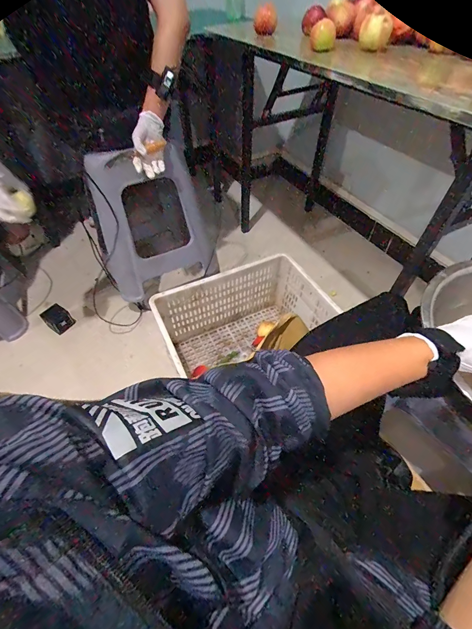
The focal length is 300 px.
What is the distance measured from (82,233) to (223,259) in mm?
625

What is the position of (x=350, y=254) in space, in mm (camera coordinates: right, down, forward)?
(506, -266, 1331)

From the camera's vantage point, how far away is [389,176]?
1286 millimetres

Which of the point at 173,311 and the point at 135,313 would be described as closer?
the point at 173,311

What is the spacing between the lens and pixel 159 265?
1083 millimetres

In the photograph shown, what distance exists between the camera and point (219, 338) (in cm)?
109.0

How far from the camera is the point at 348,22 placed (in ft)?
2.604

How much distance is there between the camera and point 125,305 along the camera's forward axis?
1109mm

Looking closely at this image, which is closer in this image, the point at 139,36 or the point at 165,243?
the point at 139,36

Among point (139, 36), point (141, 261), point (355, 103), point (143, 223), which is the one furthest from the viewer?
point (355, 103)

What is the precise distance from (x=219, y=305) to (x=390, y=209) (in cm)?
92.7

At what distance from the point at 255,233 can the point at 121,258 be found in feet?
2.261

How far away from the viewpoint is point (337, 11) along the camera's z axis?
82.7cm

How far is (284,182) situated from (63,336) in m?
1.200

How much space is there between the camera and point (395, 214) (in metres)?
1.329

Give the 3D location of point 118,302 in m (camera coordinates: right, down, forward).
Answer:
(-0.431, -0.045, 1.100)

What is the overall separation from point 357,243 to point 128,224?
947 mm

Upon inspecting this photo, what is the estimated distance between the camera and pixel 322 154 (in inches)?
53.76

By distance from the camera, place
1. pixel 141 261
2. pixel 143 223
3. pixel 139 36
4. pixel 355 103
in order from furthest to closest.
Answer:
pixel 355 103
pixel 141 261
pixel 143 223
pixel 139 36

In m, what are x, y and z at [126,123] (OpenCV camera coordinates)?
(-0.282, -0.494, 0.775)

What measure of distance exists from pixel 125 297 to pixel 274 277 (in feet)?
1.783

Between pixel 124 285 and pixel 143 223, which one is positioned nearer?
pixel 143 223

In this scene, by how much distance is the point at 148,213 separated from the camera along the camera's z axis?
935 mm
